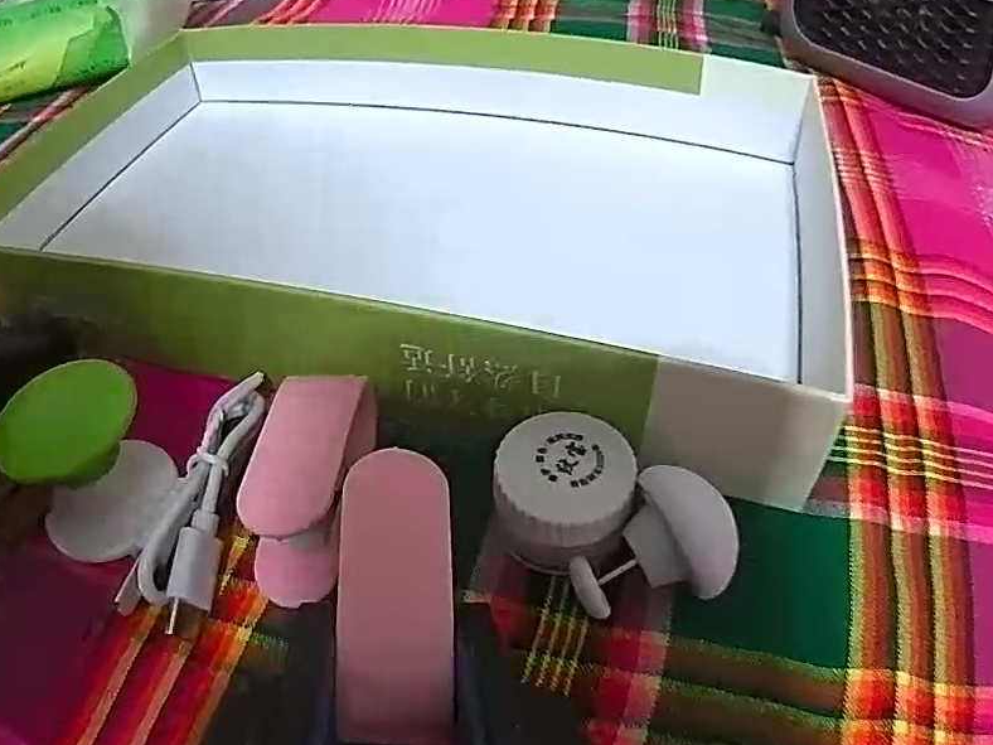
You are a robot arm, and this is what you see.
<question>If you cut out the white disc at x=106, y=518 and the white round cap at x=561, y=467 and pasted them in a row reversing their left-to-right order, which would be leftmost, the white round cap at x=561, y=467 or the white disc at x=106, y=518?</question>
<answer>the white round cap</answer>
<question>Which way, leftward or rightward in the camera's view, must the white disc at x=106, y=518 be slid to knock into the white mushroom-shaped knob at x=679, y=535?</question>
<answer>rightward</answer>
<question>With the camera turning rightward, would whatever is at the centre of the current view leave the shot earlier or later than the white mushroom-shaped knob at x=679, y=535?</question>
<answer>earlier</answer>
